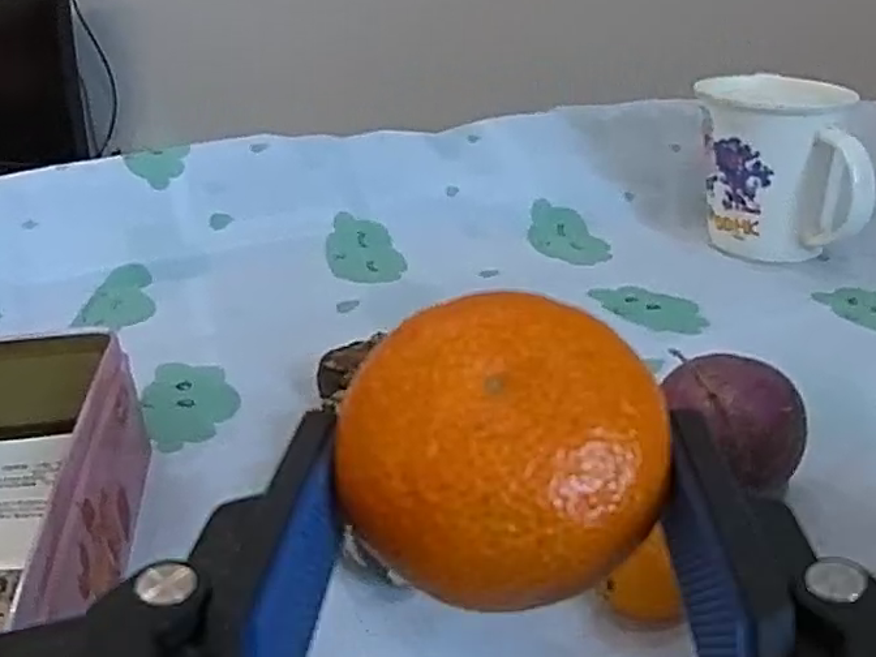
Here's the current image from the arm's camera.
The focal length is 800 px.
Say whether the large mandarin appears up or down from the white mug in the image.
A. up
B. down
B. down
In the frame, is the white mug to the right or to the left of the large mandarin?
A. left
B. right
B. right
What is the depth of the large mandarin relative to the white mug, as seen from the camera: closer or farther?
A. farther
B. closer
B. closer
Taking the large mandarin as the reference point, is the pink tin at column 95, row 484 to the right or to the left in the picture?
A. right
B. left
B. left
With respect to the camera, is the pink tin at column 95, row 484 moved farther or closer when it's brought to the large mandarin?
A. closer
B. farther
A. closer
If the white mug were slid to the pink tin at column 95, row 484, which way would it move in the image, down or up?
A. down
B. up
A. down
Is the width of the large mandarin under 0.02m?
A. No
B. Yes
A. No
